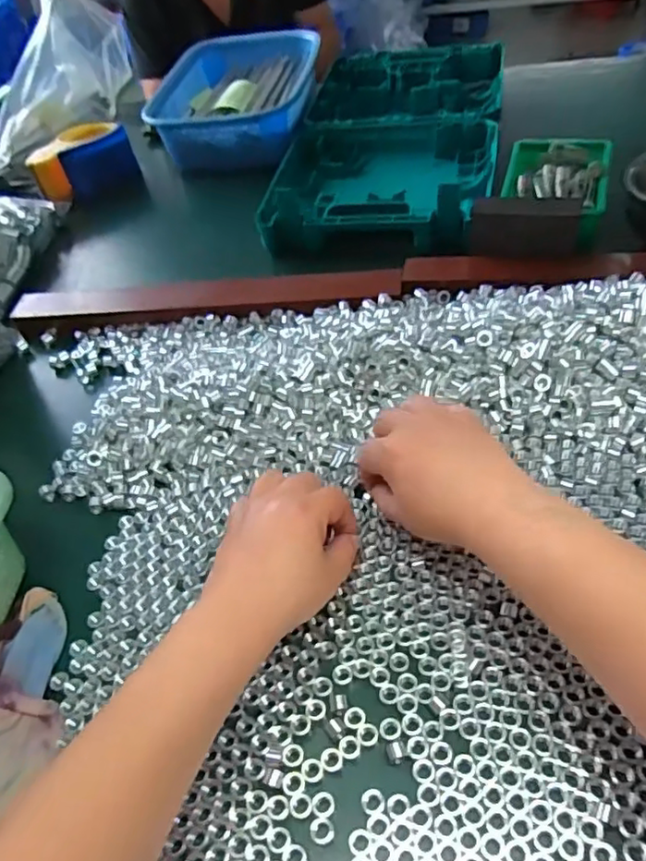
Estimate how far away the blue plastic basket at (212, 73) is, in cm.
83.4
